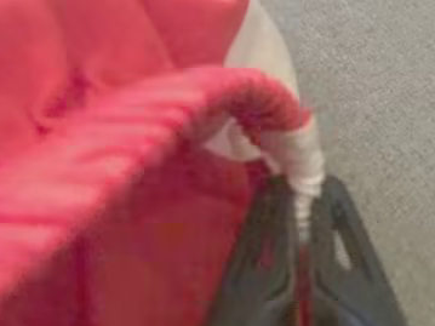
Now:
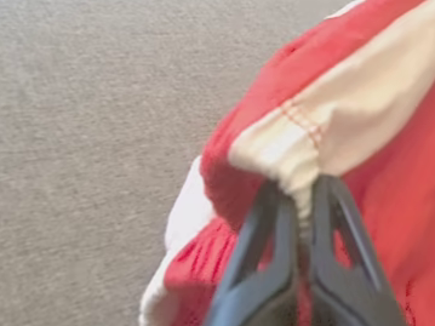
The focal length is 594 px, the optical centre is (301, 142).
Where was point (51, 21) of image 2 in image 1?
out of view
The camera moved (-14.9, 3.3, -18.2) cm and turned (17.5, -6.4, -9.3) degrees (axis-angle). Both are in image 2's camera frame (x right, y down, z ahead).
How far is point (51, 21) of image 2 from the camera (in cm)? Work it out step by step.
Same point in image 1: out of view, so can't triangulate
Depth by eye: about 23.6 cm
